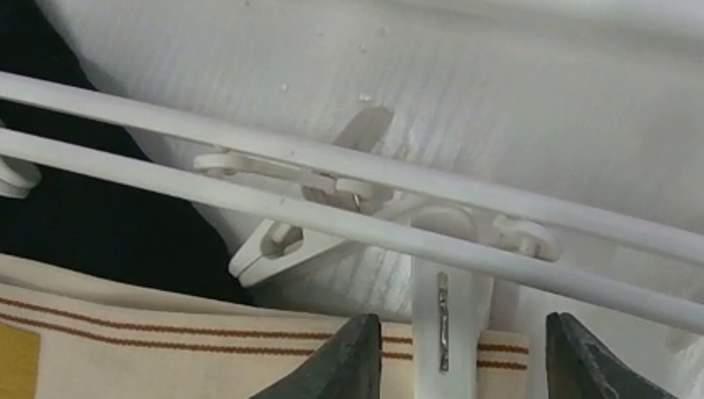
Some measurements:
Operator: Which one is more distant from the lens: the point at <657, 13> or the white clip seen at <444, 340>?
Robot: The white clip seen at <444, 340>
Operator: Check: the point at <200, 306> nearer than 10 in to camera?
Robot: Yes
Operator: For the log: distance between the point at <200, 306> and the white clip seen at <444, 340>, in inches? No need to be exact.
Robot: About 2 in
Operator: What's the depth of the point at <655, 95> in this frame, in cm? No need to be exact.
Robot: About 16 cm
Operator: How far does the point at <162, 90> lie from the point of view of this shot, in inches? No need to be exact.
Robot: About 8 in
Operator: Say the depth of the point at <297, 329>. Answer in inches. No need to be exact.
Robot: About 7 in
